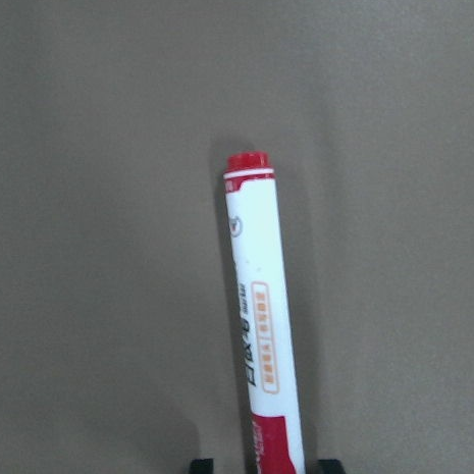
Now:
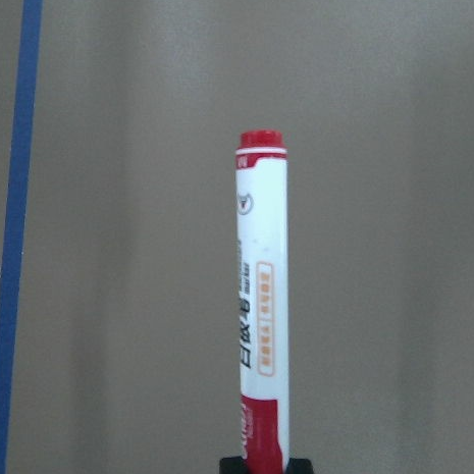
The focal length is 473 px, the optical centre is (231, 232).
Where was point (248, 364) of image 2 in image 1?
moved
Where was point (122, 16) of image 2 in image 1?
out of view
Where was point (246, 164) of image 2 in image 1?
moved
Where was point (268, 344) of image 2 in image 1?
moved
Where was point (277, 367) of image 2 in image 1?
moved
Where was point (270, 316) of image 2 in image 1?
moved
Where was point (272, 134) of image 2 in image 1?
moved
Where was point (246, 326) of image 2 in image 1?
moved
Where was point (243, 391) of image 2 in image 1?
moved
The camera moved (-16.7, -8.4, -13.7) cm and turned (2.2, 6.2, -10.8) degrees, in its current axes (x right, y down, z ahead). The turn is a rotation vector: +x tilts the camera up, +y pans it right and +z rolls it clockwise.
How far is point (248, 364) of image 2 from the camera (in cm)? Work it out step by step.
In image 1: it moved, so can't triangulate
Estimated depth ~ 12.8 cm
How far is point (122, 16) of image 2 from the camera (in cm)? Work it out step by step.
In image 1: out of view, so can't triangulate
Estimated depth ~ 26.0 cm
